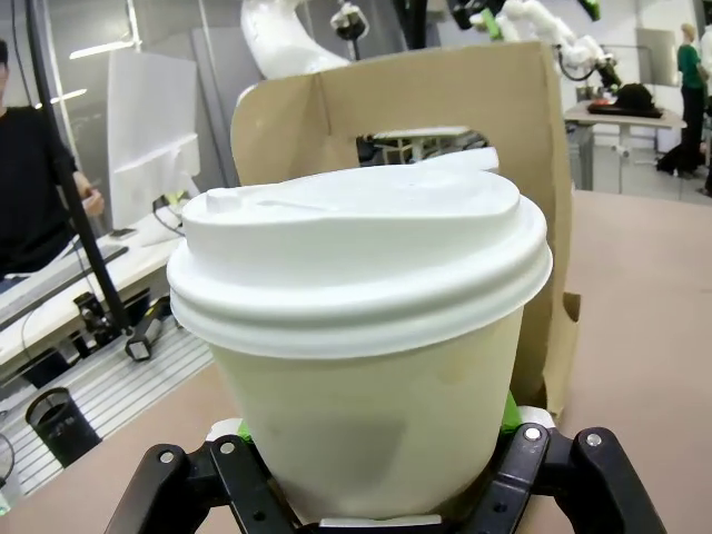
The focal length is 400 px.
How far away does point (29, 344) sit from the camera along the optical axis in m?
0.595

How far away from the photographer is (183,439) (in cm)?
28.5

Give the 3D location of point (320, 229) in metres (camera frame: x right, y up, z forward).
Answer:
(-0.006, 0.007, 0.062)

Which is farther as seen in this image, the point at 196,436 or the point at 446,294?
the point at 196,436

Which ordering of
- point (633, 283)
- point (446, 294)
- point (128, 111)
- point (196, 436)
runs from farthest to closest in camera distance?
1. point (128, 111)
2. point (633, 283)
3. point (196, 436)
4. point (446, 294)

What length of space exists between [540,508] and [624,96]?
1.959 meters

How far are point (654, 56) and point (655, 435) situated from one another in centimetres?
624.0

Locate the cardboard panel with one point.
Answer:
(445, 111)

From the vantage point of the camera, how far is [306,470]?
8.5 centimetres

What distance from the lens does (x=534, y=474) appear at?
82 mm

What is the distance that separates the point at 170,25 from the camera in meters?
2.619

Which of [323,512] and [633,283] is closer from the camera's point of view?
[323,512]

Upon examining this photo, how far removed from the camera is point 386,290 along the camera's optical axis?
61mm

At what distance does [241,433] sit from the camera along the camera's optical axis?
10.6cm

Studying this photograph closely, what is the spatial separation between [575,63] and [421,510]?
216.6 centimetres

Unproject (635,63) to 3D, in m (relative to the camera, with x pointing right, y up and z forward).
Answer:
(3.910, 2.966, 4.131)

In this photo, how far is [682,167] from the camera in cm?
308.5
